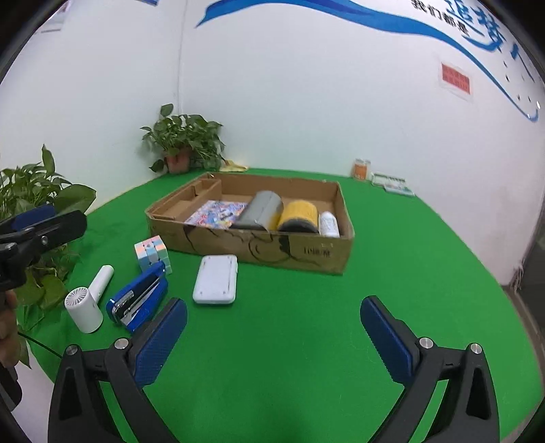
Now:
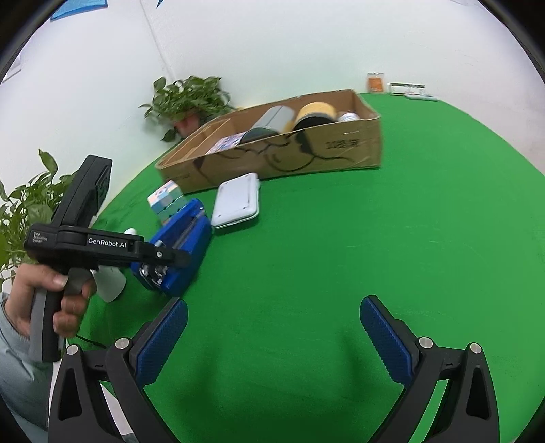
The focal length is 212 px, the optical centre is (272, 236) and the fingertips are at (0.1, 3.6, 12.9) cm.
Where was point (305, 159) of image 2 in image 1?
[281, 256]
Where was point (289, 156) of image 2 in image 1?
[269, 251]
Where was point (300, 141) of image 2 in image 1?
[282, 242]
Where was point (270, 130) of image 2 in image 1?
[259, 225]
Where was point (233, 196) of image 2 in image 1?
[215, 276]
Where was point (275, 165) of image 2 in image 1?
[255, 254]
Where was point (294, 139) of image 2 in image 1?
[277, 239]
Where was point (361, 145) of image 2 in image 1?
[331, 257]
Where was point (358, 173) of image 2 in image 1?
[322, 278]
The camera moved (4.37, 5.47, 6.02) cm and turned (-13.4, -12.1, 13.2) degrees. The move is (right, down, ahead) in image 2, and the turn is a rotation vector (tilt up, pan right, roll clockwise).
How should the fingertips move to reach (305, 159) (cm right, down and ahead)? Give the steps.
Same point in image 1: (281, 256)
Lens distortion: too large to triangulate
Estimated depth ~ 31.7 cm
Right of the camera ~ 5.2 cm
Down from the camera ~ -12.1 cm
From the fingertips = (right, down, depth) - fingertips = (5.2, -12.1, 31.7) - (0.1, 3.6, 12.9) = (5.1, -15.7, 18.8) cm
Would the fingertips close on that exact spot? no
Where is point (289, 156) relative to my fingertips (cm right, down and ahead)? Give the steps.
Same point in image 1: (269, 251)
Lens distortion: too large to triangulate
Estimated depth ~ 31.8 cm
Right of the camera ~ 2.8 cm
Down from the camera ~ -12.6 cm
From the fingertips = (right, down, depth) - fingertips = (2.8, -12.6, 31.8) - (0.1, 3.6, 12.9) = (2.7, -16.2, 18.9) cm
Would the fingertips close on that exact spot? no
